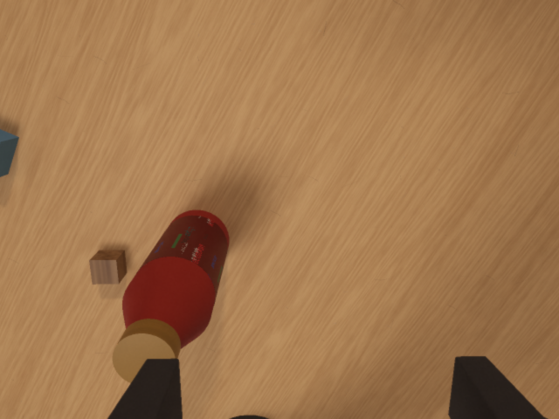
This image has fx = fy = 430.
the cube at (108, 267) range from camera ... 34.8 centimetres
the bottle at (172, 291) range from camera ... 23.8 centimetres
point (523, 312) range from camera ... 39.2 centimetres
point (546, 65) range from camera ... 32.8 centimetres
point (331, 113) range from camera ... 33.6 centimetres
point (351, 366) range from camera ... 40.5 centimetres
